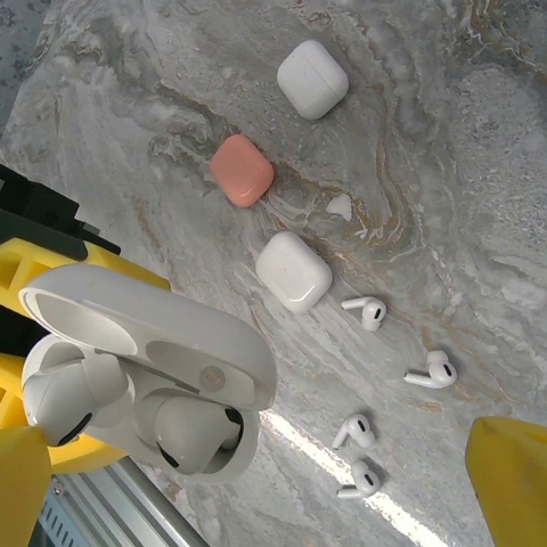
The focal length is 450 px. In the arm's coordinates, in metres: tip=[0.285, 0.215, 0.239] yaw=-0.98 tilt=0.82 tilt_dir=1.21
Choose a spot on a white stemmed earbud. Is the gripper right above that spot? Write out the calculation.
White stemmed earbud: at (373, 308)
Spot straight below the gripper: (443, 386)
Error right in the picture ≈ -0.038 m
Error up in the picture ≈ 0.051 m
Picture right, in the arm's axes = (cos(yaw), sin(yaw)) = (cos(-0.98), sin(-0.98)) = (0.557, -0.830)
Picture up, in the arm's axes = (-sin(yaw), cos(yaw)) = (0.830, 0.557)
Move = error right * picture right + error up * picture up = -0.038 * (0.557, -0.830) + 0.051 * (0.830, 0.557) = (0.021, 0.060) m
New position = tip + move = (0.285, 0.215) + (0.021, 0.060) = (0.306, 0.275) m
Length of the move = sqrt(0.021^2 + 0.060^2) = 0.064 m
Lined up (within 0.02 m)? 0.064 >= 0.02, so no
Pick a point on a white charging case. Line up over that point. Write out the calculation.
White charging case: at (184, 348)
Spot straight below the gripper: (443, 386)
Error right in the picture ≈ -0.011 m
Error up in the picture ≈ 0.019 m
Picture right, in the arm's axes = (cos(yaw), sin(yaw)) = (cos(-0.98), sin(-0.98)) = (0.557, -0.830)
Picture up, in the arm's axes = (-sin(yaw), cos(yaw)) = (0.830, 0.557)
Move = error right * picture right + error up * picture up = -0.011 * (0.557, -0.830) + 0.019 * (0.830, 0.557) = (0.010, 0.020) m
New position = tip + move = (0.285, 0.215) + (0.010, 0.020) = (0.295, 0.235) m
Length of the move = sqrt(0.010^2 + 0.020^2) = 0.022 m
Lined up to begin with (within 0.02 m)? 0.022 >= 0.02, so no
